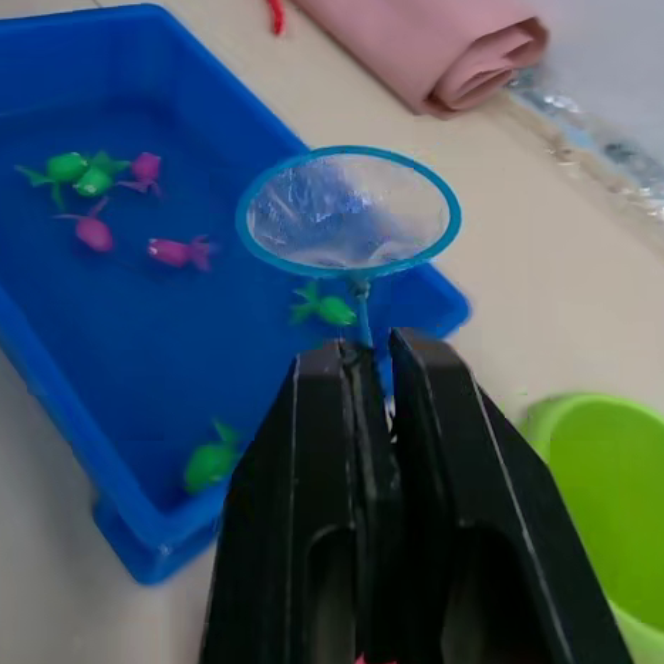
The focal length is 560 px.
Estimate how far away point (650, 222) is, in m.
0.556
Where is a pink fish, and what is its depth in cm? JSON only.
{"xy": [169, 252], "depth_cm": 32.7}
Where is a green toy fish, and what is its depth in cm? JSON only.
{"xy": [97, 178], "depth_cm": 33.6}
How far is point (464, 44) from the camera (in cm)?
53.9
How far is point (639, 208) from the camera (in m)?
0.565
